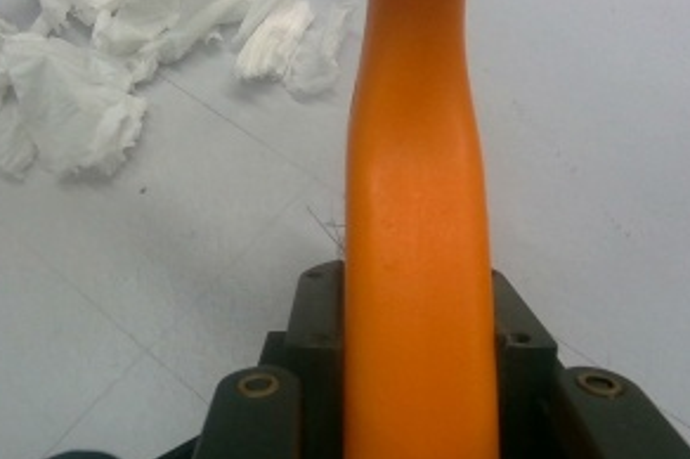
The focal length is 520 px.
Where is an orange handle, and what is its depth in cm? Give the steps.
Location: (419, 228)
Edge pixels: (346, 274), (490, 274)
Apparent span = 490 − 346 = 144 px
Physical span ≈ 2.2 cm
Distance = focal length × physical span ÷ apparent span = 520 × 2.2 ÷ 144 = 7.9 cm
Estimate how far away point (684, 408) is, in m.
0.17
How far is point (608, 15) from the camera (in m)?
0.26
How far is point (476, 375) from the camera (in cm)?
7.4
